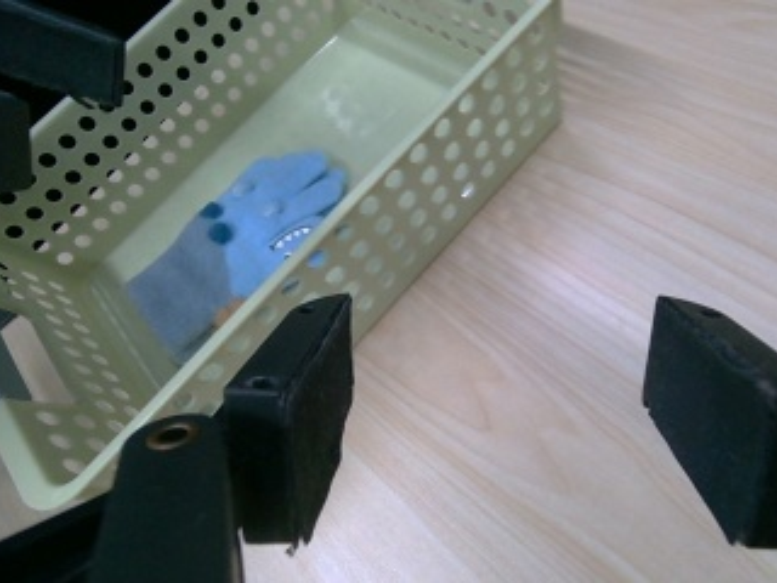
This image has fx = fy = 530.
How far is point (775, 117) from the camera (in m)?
0.255
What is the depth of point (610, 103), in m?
0.288
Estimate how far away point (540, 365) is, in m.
0.239
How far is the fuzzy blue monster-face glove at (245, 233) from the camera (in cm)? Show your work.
Actual span ≈ 13.2 cm
Edge pixels: (152, 327), (322, 156)
Apparent span = √((322 - 152)² + (327 - 156)²) = 241 px
Depth = focal length · actual span / apparent span = 530 · 13.2 / 241 = 29.0 cm
